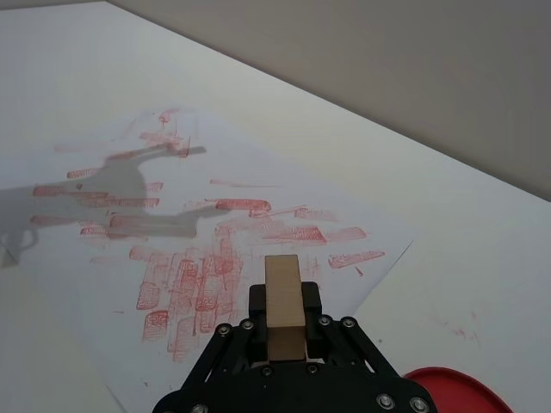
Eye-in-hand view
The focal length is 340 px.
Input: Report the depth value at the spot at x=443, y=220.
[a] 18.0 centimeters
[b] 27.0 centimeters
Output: [b]
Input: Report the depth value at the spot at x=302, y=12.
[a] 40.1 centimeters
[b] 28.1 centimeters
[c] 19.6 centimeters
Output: [a]
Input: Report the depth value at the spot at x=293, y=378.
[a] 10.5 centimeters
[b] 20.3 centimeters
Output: [a]
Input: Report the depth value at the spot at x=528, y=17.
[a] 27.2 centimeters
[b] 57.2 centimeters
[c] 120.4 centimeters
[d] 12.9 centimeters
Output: [a]
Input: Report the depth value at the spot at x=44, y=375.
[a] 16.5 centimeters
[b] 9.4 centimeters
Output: [a]
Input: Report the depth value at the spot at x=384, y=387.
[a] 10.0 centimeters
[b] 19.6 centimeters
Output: [a]
